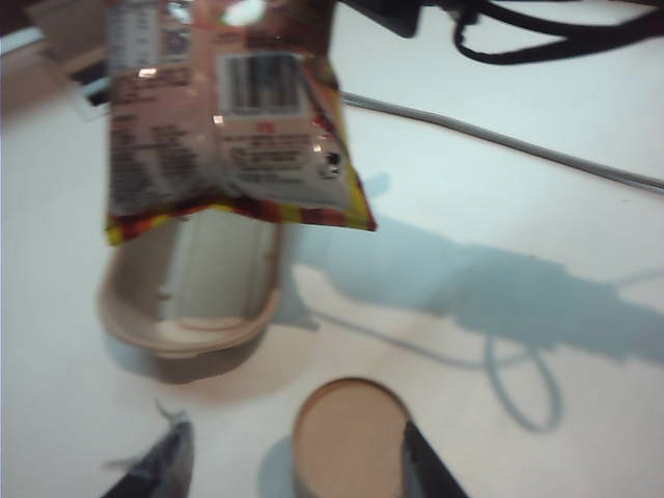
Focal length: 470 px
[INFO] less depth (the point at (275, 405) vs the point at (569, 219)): point at (275, 405)
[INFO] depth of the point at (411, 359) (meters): 0.312
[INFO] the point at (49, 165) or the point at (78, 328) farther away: point at (49, 165)
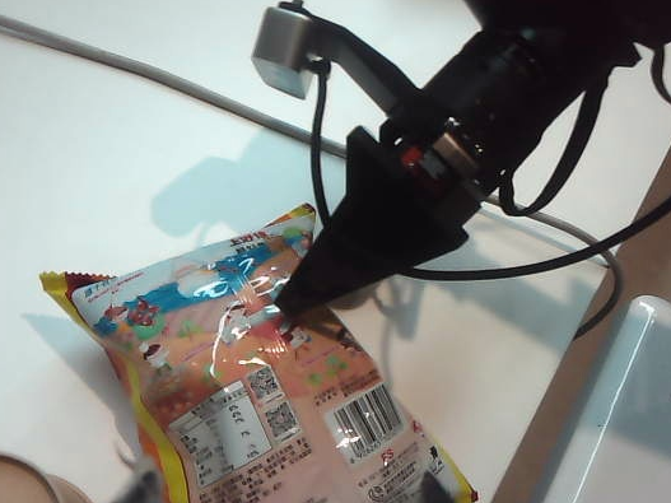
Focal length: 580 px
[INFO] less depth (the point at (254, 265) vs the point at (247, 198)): point at (254, 265)
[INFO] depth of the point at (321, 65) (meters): 0.261
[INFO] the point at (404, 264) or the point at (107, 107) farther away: point at (107, 107)
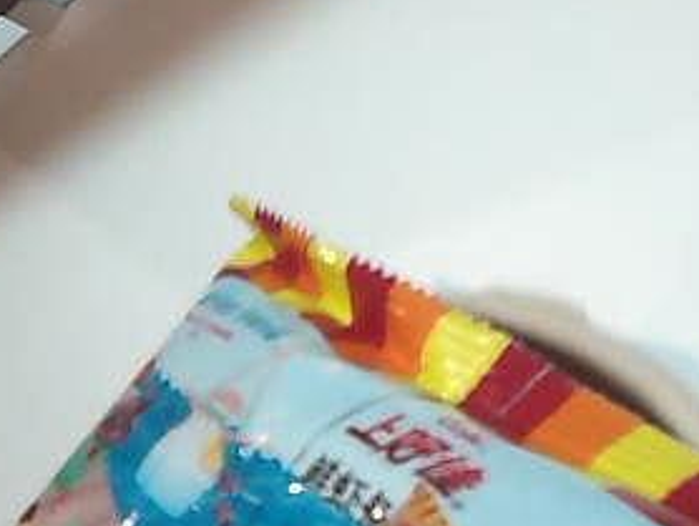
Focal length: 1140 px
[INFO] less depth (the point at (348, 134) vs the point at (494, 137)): point at (494, 137)
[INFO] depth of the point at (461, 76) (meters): 0.287
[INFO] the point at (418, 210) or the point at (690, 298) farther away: point at (418, 210)
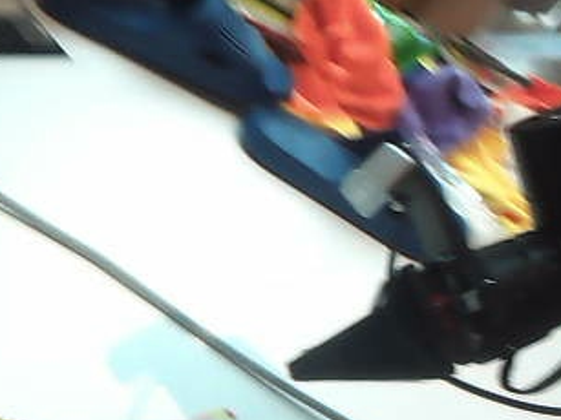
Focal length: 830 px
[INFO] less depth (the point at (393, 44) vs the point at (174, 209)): point at (174, 209)
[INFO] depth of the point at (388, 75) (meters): 0.983
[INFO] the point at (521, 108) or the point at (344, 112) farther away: point at (521, 108)
